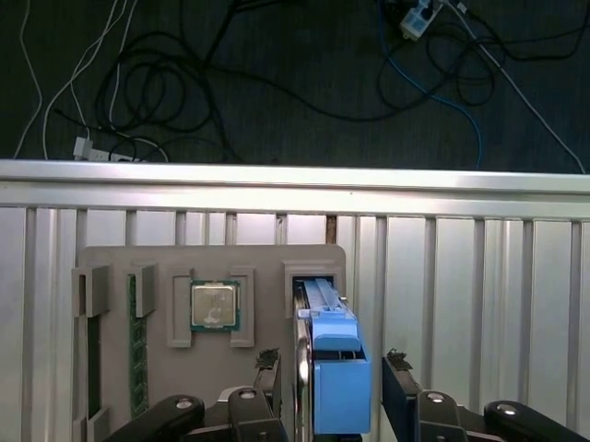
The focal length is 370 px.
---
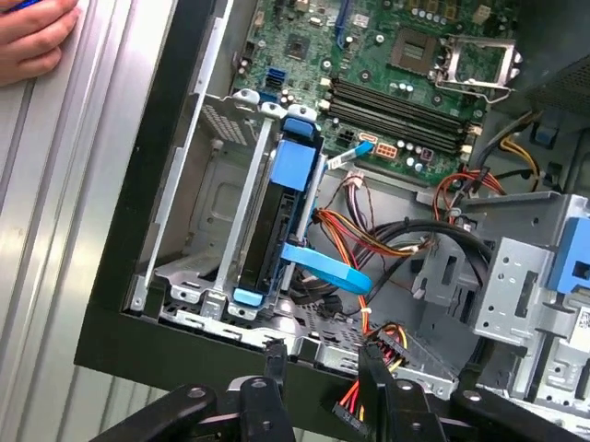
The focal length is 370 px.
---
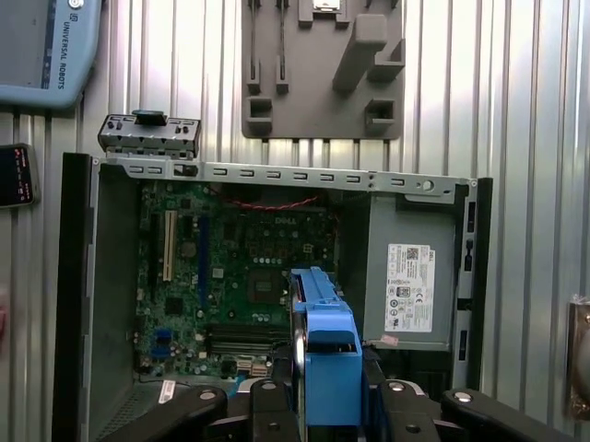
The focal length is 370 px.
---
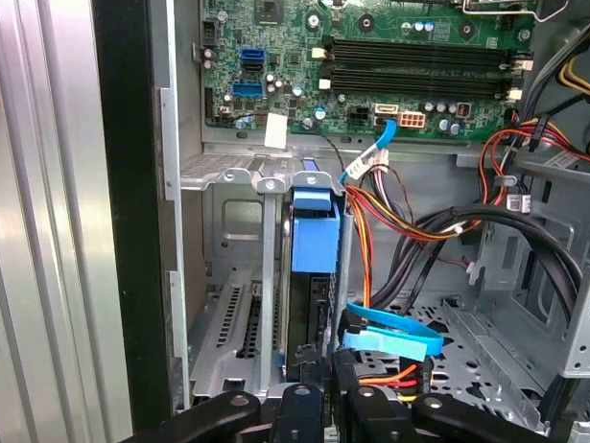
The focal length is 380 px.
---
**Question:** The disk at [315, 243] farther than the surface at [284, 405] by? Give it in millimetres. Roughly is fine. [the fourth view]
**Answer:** 75 mm

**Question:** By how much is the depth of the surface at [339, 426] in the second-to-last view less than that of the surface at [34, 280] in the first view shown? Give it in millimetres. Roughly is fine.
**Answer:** 155 mm

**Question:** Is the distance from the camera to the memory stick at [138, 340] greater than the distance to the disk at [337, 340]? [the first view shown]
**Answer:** yes

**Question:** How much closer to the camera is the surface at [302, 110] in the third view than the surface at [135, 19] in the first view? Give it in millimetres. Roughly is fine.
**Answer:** 653 mm

